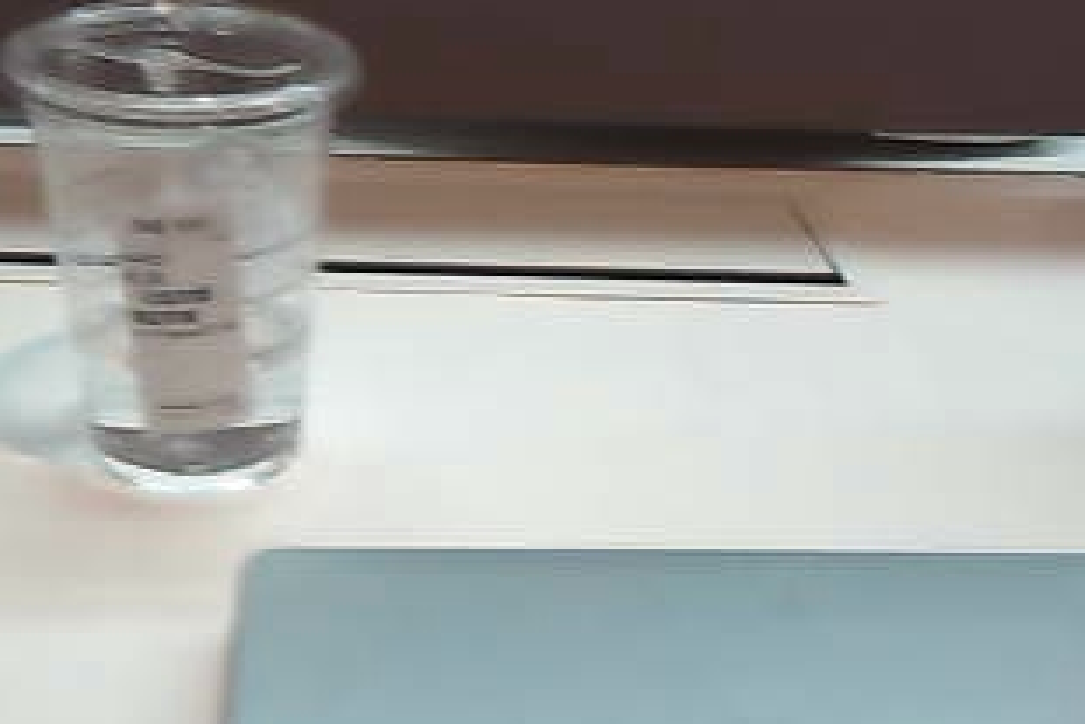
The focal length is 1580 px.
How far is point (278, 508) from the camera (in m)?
0.457
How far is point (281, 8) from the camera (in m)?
0.682
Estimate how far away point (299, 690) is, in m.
0.353
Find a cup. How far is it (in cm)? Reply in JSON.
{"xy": [180, 113], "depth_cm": 40.0}
